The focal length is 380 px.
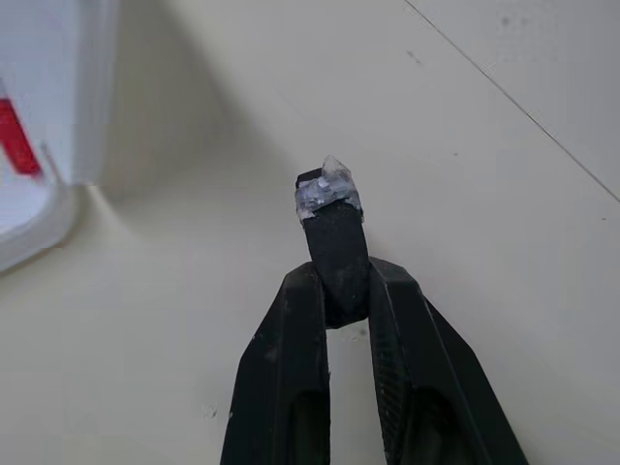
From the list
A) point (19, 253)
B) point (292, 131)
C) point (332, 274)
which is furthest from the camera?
point (292, 131)

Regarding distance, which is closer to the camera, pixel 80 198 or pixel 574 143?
pixel 80 198

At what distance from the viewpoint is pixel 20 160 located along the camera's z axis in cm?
14.7

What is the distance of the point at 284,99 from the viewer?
0.612ft

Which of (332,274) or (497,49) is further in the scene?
(497,49)

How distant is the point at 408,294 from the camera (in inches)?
2.90

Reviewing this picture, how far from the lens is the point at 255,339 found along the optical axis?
0.229 feet

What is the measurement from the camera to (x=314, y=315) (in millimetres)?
71

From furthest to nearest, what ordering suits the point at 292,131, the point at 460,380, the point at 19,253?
1. the point at 292,131
2. the point at 19,253
3. the point at 460,380

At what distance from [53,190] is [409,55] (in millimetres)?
185

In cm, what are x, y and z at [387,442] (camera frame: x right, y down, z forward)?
(1.5, 4.0, 7.2)

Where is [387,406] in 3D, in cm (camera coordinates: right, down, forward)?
(1.5, 3.3, 7.1)

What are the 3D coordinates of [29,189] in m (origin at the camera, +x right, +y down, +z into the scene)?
(-0.113, -0.017, 0.153)

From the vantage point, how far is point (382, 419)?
0.075 metres

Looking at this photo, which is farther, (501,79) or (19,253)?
(501,79)

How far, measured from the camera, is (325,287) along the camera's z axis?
86 millimetres

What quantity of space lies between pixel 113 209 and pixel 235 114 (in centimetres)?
7.0

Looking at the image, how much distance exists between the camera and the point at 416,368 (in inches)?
2.42

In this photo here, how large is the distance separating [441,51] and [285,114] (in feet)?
0.323

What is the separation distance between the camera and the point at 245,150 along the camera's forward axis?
6.82 inches

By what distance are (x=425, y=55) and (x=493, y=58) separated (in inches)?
1.53

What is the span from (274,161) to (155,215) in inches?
2.22

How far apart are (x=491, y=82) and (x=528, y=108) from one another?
2.4 cm
